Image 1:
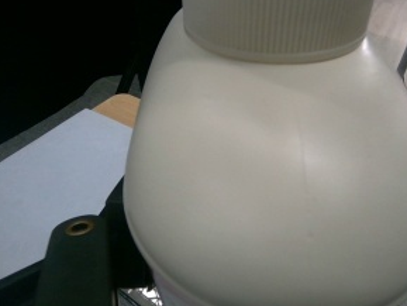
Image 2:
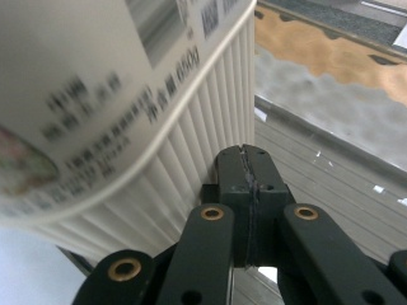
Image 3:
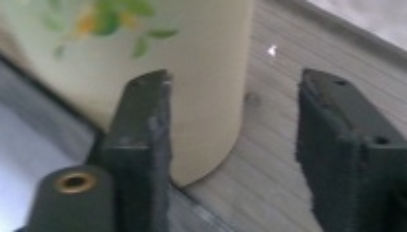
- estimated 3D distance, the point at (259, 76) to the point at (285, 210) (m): 0.069
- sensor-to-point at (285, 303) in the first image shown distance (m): 0.055
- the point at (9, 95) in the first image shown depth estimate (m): 1.257
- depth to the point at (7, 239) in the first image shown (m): 0.358
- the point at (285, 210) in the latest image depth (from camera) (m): 0.196
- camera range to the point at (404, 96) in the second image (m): 0.136
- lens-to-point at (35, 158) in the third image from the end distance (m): 0.451
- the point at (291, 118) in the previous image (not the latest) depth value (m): 0.200
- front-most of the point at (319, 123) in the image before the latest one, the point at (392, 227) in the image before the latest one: point at (392, 227) in the image before the latest one
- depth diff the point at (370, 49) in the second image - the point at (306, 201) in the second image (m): -0.037
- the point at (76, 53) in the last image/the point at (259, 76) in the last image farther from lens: point at (259, 76) in the last image
